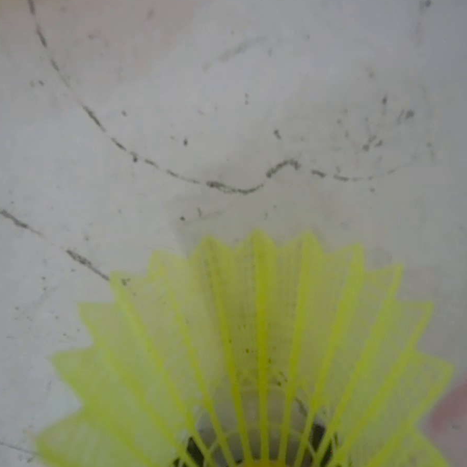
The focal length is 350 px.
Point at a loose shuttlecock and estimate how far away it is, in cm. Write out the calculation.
Pixel: (258, 384)
Endpoints: (79, 402), (436, 402)
Apparent size = 436 - 79 = 357 px
Actual size: about 9.8 cm
Depth = focal length * actual size / apparent size = 350 * 9.8 / 357 = 9.6 cm
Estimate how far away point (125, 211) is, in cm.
8.9
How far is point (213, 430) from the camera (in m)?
0.097
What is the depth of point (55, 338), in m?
0.096
